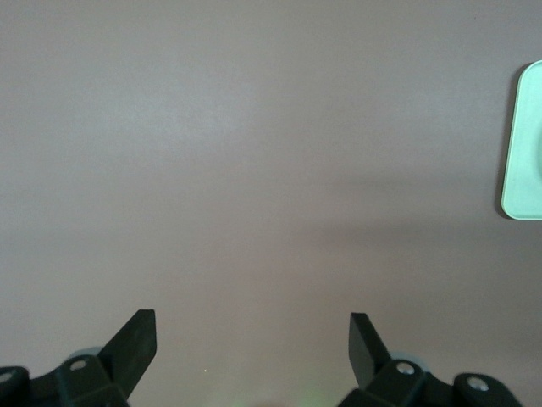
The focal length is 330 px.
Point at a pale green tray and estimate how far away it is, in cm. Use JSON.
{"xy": [522, 190], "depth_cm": 57.6}
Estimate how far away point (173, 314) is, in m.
0.638
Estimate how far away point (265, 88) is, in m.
0.560
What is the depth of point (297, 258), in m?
0.611
